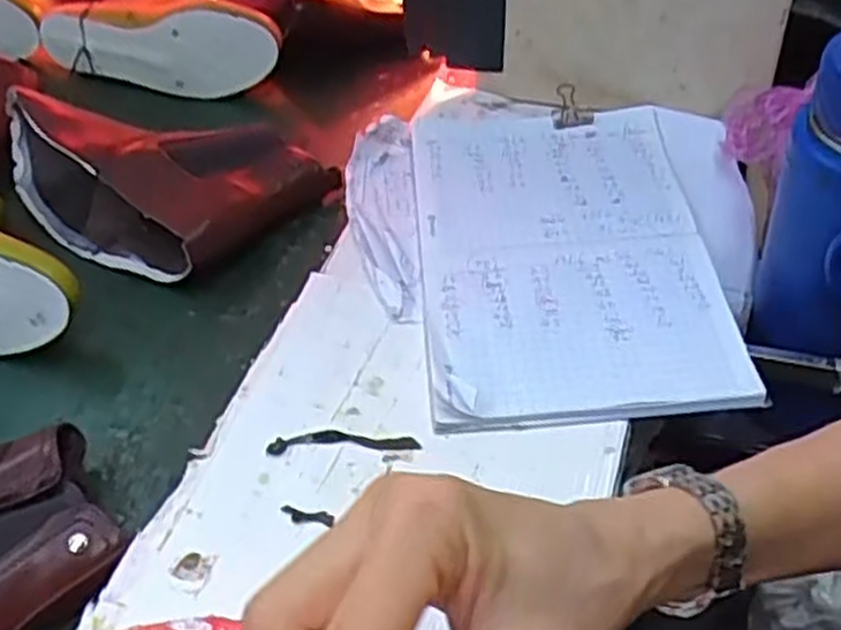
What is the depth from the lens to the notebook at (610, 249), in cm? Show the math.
Opposite edges: (430, 390), (767, 390)
Real span parallel to the image plane ≈ 24.8 cm
Apparent span = 767 − 430 = 337 px
Focal length ≈ 880 px
Depth = focal length × real span / apparent span = 880 × 24.8 / 337 = 64.8 cm
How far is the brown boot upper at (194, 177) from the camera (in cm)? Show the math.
Opposite edges: (10, 131), (339, 185)
Real span parallel to the image plane ≈ 27.6 cm
Apparent span = √((339 − 10)² + (185 − 131)²) = 333 px
Depth = focal length × real span / apparent span = 880 × 27.6 / 333 = 72.9 cm
